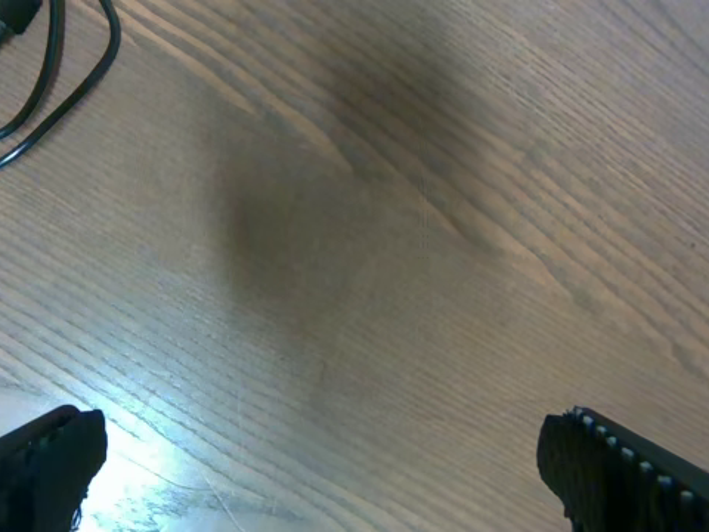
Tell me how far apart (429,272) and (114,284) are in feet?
0.568

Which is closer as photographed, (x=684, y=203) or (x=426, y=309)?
(x=426, y=309)

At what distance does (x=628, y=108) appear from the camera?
1.089ft

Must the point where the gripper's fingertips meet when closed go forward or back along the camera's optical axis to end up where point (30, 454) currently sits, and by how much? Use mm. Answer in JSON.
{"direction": "back", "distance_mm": 20}

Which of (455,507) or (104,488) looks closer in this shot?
(104,488)

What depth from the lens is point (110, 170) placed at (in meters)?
0.245

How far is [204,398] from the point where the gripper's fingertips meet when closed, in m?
0.171

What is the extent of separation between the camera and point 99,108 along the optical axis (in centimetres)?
24.6

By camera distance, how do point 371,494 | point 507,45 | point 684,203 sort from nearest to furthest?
1. point 371,494
2. point 507,45
3. point 684,203

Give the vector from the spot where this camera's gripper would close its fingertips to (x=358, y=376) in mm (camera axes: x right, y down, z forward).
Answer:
(8, 27, 173)

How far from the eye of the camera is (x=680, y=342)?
0.325 m

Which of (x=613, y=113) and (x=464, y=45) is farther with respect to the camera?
(x=613, y=113)

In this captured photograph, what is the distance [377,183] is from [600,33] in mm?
195

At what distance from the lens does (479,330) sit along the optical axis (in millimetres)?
289

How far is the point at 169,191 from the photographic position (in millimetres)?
252

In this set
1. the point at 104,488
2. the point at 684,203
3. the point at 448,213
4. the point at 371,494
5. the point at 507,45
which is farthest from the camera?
the point at 684,203

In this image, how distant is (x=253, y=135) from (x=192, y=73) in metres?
0.047

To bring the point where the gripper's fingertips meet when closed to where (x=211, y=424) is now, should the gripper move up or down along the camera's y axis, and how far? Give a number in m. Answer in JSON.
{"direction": "down", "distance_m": 0.049}

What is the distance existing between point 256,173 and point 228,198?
0.069ft

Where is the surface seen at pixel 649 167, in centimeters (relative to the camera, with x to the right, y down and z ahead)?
(19.7, -6.6, 33.2)

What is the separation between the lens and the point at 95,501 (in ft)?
0.749

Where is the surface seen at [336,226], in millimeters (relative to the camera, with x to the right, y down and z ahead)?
(-11, -22, 273)

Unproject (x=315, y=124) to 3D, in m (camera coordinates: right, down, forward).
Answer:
(-0.023, -0.081, 0.276)

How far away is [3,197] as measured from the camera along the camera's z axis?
0.231 metres

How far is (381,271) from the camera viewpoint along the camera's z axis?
10.92 inches

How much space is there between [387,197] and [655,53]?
225mm

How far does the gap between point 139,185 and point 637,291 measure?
1.022 feet
